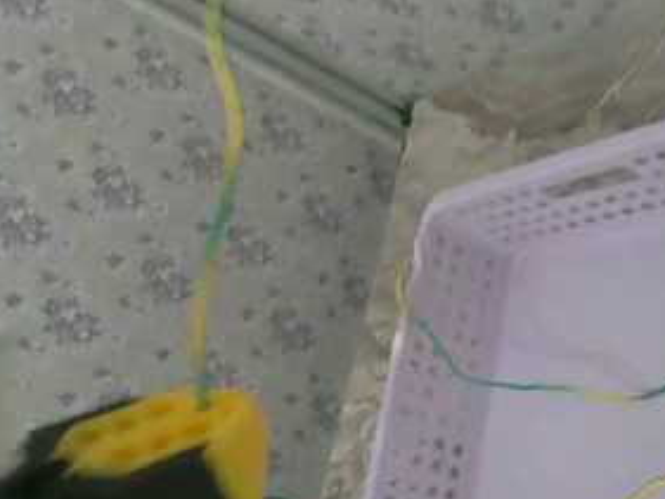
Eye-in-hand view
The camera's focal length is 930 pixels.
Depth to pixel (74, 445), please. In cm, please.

28.1 cm or so.

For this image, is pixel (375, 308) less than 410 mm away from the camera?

No.

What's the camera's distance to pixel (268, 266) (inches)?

The depth is 33.2 in.

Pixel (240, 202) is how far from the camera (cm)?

It's about 83.5 cm away.

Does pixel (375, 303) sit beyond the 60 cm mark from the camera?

Yes.

